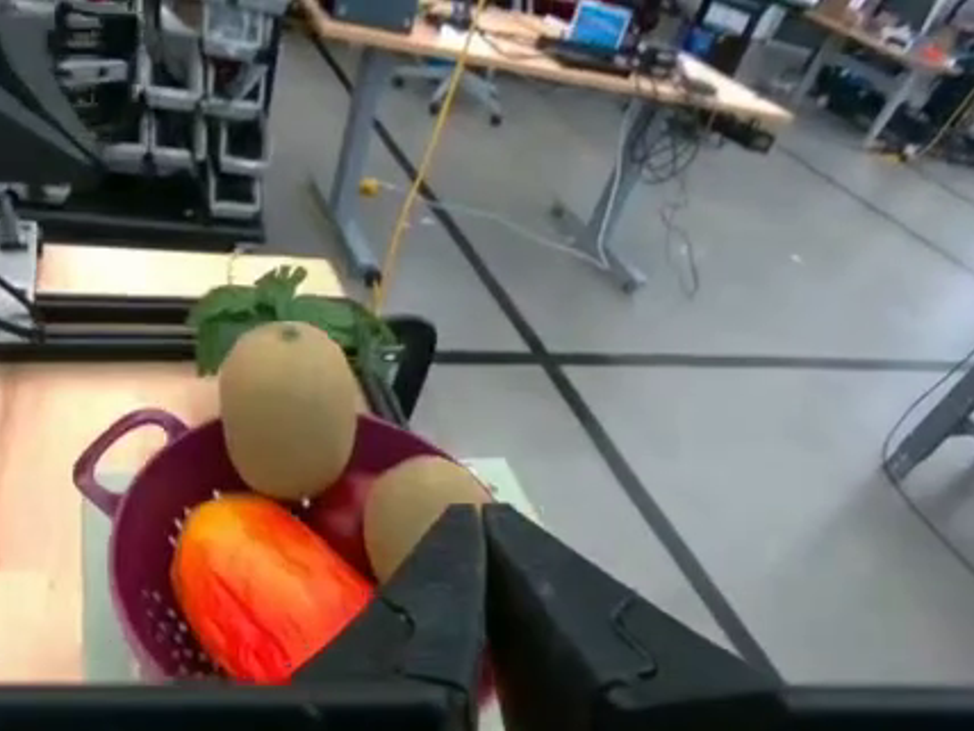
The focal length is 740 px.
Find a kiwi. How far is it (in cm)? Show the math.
Position in the image: (428, 483)
Opposite edges: (365, 541), (463, 467)
Apparent size = √((463 - 365)² + (541 - 467)²) = 123 px
Real size ≈ 4.4 cm
Distance from the camera = focal length × real size / apparent size = 740 × 4.4 / 123 = 26.5 cm
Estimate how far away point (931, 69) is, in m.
5.36
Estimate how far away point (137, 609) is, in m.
0.23
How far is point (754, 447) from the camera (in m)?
2.38
